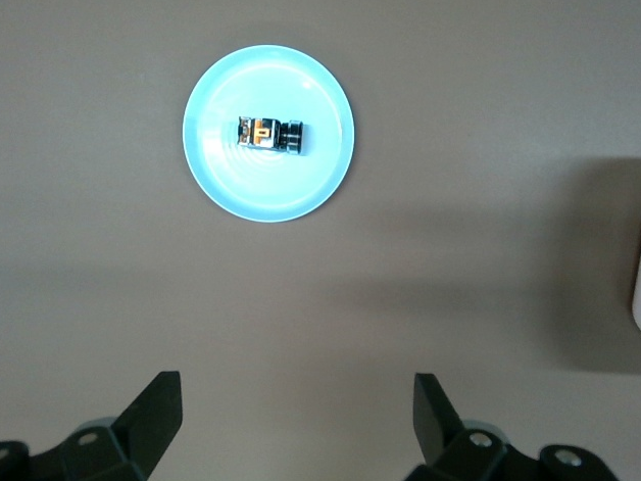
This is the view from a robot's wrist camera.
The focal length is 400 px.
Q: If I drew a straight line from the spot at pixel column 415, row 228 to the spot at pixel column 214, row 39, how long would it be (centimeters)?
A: approx. 30.5 centimeters
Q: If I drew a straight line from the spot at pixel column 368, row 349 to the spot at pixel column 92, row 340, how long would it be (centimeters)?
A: approx. 34.1 centimeters
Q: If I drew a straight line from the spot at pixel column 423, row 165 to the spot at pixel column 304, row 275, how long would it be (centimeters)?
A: approx. 18.4 centimeters
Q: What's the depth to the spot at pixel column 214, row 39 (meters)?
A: approx. 0.430 meters
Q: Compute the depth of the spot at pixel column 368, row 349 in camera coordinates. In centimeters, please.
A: approx. 47.9 centimeters
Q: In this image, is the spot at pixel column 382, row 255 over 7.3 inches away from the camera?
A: yep
